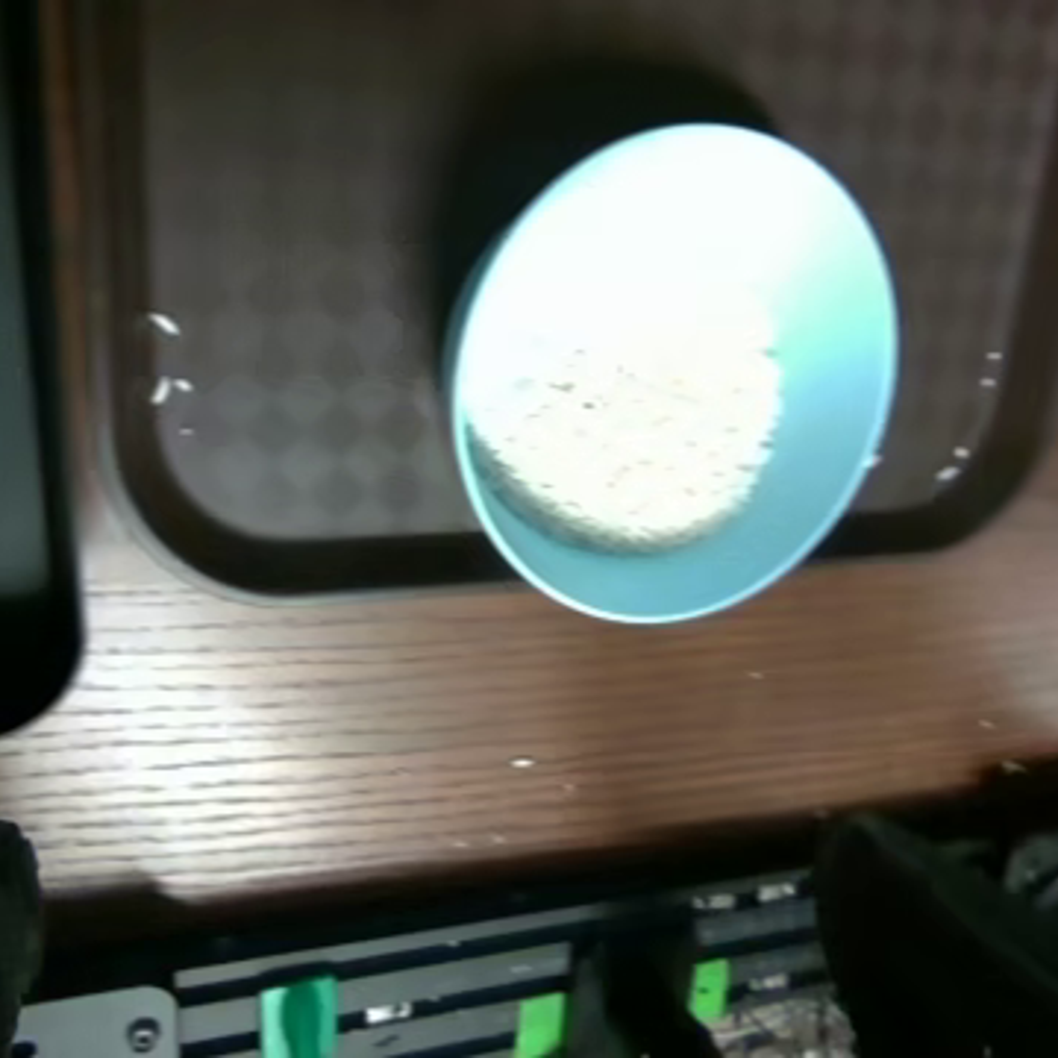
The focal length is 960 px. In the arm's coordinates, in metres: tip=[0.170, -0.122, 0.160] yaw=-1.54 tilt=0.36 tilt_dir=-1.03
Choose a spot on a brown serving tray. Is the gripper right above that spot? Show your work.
Brown serving tray: at (327, 136)
Where the gripper would land: (219, 483)
Error right in the picture ≈ 0.031 m
Error up in the picture ≈ 0.086 m
Picture right, in the arm's axes = (cos(yaw), sin(yaw)) = (cos(-1.54), sin(-1.54)) = (0.031, -1.000)
Picture up, in the arm's axes = (-sin(yaw), cos(yaw)) = (1.000, 0.031)
Move = error right × picture right + error up × picture up = 0.031 × (0.031, -1.000) + 0.086 × (1.000, 0.031) = (0.087, -0.028) m
Goal = tip + move = (0.170, -0.122) + (0.087, -0.028) = (0.257, -0.150) m
Distance to move = √(0.087² + (-0.028)²) = 0.091 m
Lined up (within 0.02 m)? 0.091 ≥ 0.02, so no
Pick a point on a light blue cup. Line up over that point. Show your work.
Light blue cup: at (697, 207)
Where the gripper would land: (219, 483)
Error right in the picture ≈ 0.126 m
Error up in the picture ≈ 0.070 m
Picture right, in the arm's axes = (cos(yaw), sin(yaw)) = (cos(-1.54), sin(-1.54)) = (0.031, -1.000)
Picture up, in the arm's axes = (-sin(yaw), cos(yaw)) = (1.000, 0.031)
Move = error right × picture right + error up × picture up = 0.126 × (0.031, -1.000) + 0.070 × (1.000, 0.031) = (0.074, -0.124) m
Goal = tip + move = (0.170, -0.122) + (0.074, -0.124) = (0.244, -0.246) m
Distance to move = √(0.074² + (-0.124)²) = 0.144 m
Lined up already (within 0.02 m)? 0.144 ≥ 0.02, so no
